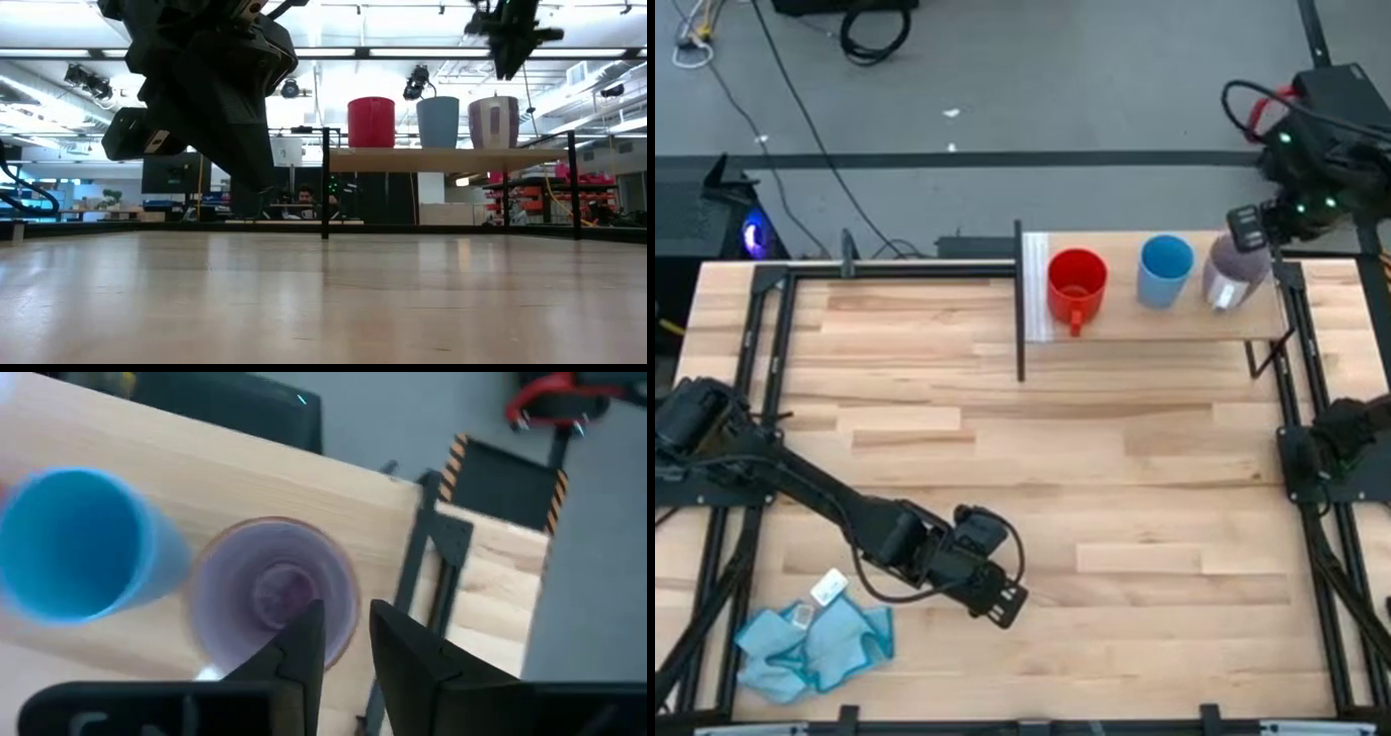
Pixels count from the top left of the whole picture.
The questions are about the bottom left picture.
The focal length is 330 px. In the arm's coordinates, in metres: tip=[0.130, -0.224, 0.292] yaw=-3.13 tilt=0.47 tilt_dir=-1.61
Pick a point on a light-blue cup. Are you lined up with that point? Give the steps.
Light-blue cup: at (70, 545)
Spot straight below the gripper: (328, 601)
Offset right in the image ≈ -0.165 m
Offset up in the image ≈ 0.036 m
Image right, in the arm's axes = (cos(yaw), sin(yaw)) = (cos(-3.13), sin(-3.13)) = (-1.000, -0.012)
Image up, in the arm's axes = (-sin(yaw), cos(yaw)) = (0.012, -1.000)
Move = offset right × image right + offset up × image up = -0.165 × (-1.000, -0.012) + 0.036 × (0.012, -1.000) = (0.165, -0.034) m
Target = tip + move = (0.130, -0.224) + (0.165, -0.034) = (0.295, -0.258) m
Distance to move = √(0.165² + (-0.034)²) = 0.168 m
Lined up (within 0.02 m)? 0.168 ≥ 0.02, so no
